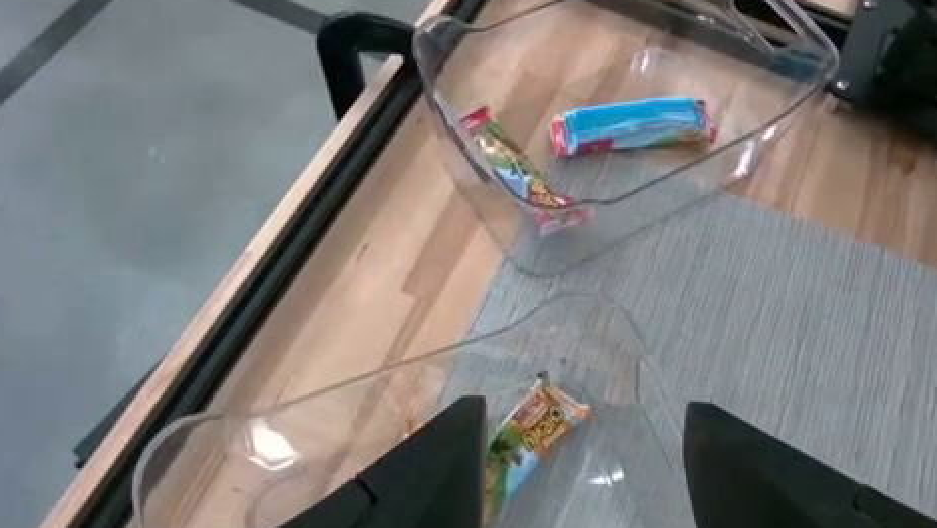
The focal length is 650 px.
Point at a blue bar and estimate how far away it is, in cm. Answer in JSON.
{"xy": [633, 125], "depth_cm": 50.7}
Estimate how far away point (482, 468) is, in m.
0.098
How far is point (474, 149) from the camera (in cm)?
43.0
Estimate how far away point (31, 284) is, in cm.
139.7
